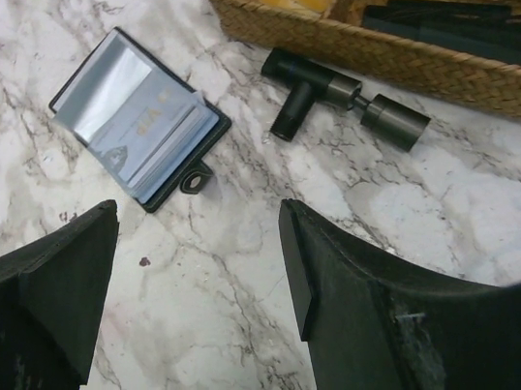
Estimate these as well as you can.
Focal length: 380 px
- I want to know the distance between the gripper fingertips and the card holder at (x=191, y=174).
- 157 mm.
